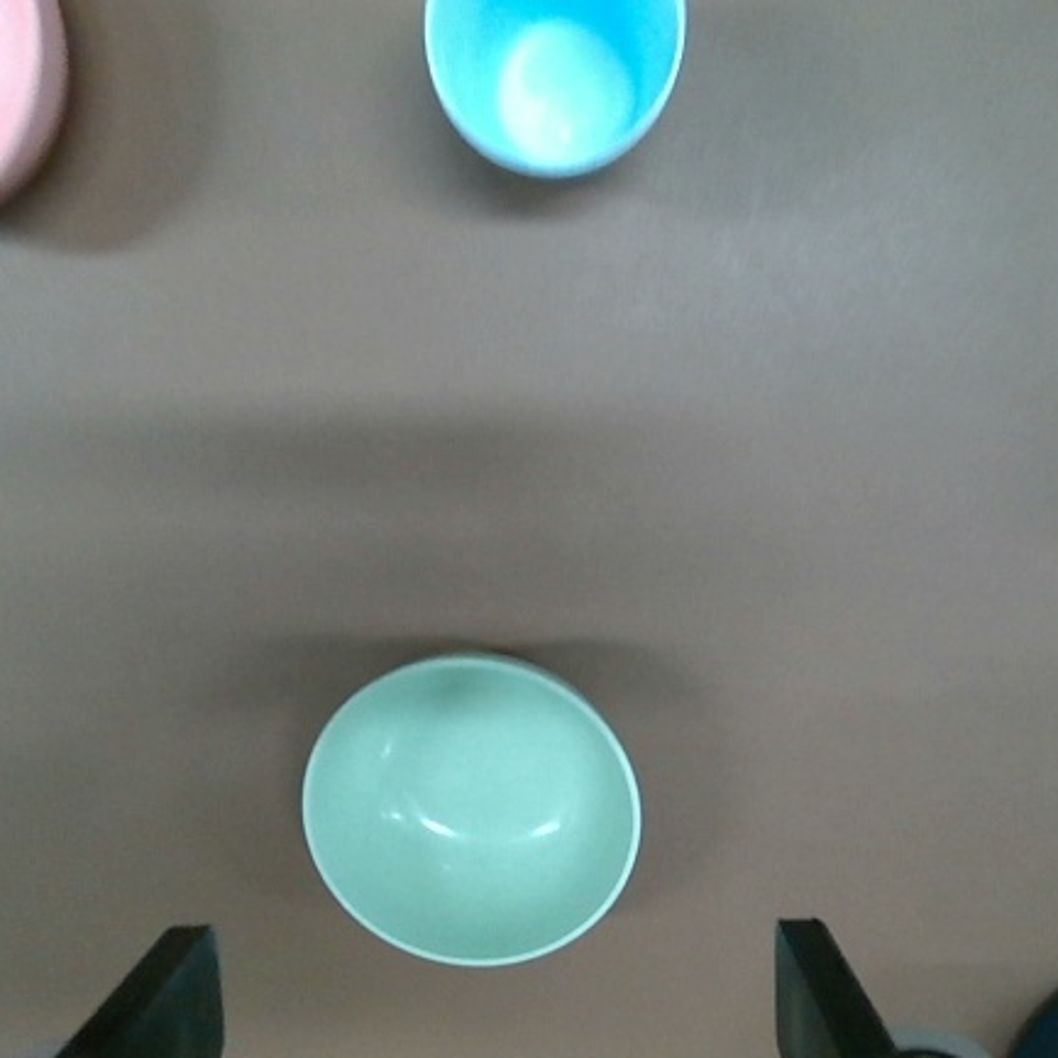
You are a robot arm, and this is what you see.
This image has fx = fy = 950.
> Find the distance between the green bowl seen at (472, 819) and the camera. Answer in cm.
42.1cm
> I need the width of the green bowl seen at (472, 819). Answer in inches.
5.3in
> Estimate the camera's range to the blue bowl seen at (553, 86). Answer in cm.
34.9cm
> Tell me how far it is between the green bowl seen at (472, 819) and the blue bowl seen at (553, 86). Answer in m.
0.300m
